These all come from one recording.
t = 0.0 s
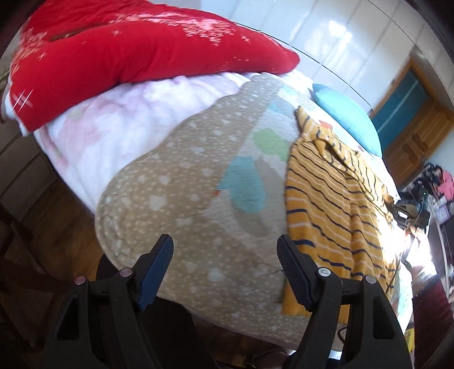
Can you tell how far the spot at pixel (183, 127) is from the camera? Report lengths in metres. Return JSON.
{"result_m": 0.238}

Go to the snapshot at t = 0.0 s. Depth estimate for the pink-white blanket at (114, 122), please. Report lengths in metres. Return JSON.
{"result_m": 0.191}

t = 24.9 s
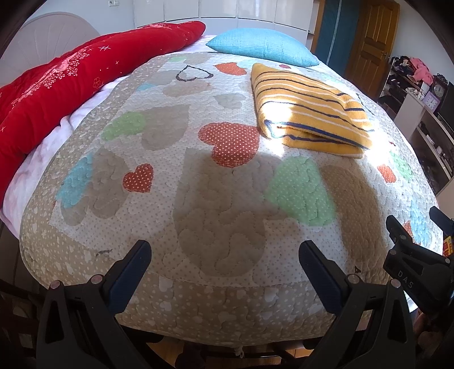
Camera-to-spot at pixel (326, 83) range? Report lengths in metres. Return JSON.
{"result_m": 0.416}

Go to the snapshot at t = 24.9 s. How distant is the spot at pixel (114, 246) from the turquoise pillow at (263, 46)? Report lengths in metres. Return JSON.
{"result_m": 0.711}

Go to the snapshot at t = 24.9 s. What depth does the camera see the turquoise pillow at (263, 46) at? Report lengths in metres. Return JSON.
{"result_m": 0.469}

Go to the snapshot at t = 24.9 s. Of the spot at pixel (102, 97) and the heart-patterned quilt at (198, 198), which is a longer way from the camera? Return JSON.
{"result": "spot at pixel (102, 97)"}

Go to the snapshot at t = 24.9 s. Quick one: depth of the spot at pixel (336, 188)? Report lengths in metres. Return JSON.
{"result_m": 0.186}

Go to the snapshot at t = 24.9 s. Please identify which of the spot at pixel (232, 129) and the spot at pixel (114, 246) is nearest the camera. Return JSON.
{"result": "spot at pixel (114, 246)"}

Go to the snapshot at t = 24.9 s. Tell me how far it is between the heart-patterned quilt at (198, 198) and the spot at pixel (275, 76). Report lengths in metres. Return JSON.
{"result_m": 0.251}

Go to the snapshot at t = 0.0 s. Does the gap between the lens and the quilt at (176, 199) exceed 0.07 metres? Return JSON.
{"result": true}

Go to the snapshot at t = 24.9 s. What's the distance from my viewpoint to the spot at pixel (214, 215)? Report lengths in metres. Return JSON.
{"result_m": 0.162}

